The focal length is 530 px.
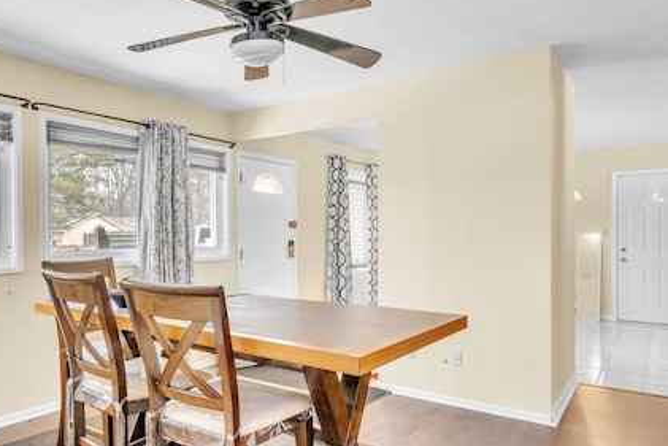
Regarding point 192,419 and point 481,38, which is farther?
point 481,38

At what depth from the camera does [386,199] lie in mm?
4058

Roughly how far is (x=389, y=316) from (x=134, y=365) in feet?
3.77

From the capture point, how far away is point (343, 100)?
4283 millimetres

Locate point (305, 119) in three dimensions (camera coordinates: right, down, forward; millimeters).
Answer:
(-249, -855, 4466)

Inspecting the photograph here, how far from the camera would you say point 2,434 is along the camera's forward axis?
289 cm

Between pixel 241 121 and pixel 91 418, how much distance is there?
285 centimetres

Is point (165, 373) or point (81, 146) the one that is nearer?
point (165, 373)

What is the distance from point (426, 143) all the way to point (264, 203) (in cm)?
196

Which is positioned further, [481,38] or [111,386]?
[481,38]

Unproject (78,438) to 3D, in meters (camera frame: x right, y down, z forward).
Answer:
(-1.05, 0.89, 2.05)

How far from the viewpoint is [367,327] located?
6.38ft

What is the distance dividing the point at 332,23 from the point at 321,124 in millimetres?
1508

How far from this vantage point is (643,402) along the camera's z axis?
149 inches

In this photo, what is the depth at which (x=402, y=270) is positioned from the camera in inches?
156

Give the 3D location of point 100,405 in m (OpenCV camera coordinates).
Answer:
(-0.91, 0.71, 1.95)

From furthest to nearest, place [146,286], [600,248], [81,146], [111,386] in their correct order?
[600,248] → [81,146] → [111,386] → [146,286]

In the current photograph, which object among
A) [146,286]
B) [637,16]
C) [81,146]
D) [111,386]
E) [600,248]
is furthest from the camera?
[600,248]

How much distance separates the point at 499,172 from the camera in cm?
359

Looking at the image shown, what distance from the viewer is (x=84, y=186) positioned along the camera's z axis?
367cm

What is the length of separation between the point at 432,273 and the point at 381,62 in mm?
1486

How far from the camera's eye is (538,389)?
11.2ft

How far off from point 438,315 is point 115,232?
2.65 m
